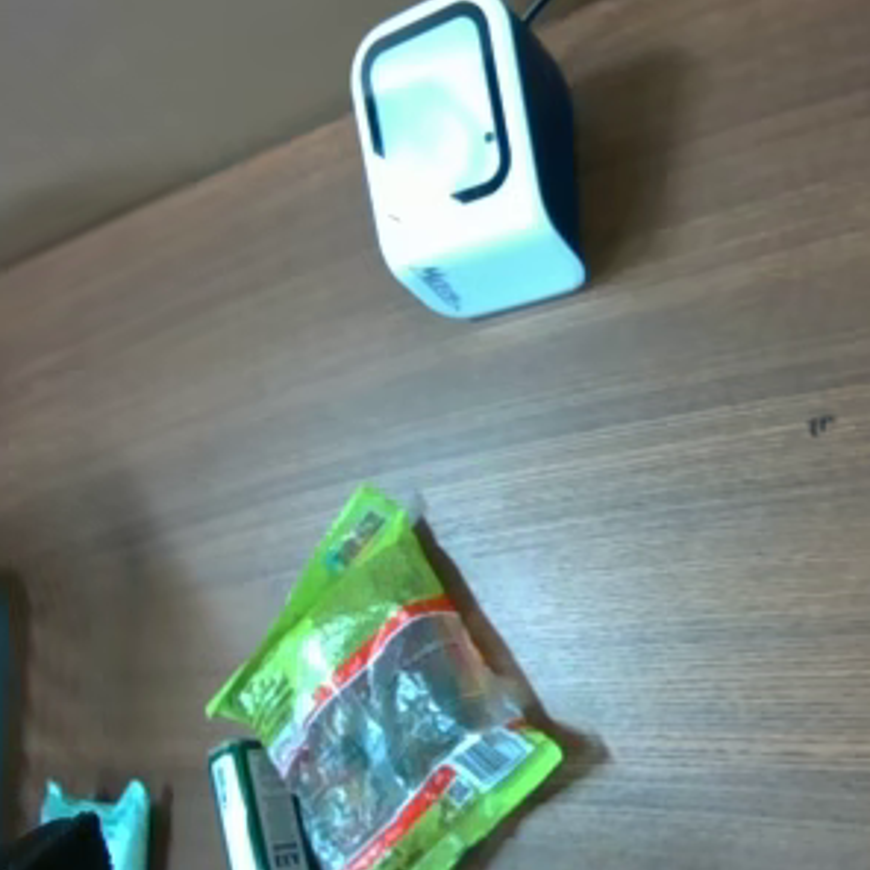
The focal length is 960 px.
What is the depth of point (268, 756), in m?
0.478
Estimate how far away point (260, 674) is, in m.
0.478
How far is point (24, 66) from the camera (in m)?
0.536
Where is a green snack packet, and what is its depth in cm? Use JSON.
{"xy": [380, 712], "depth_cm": 43.5}
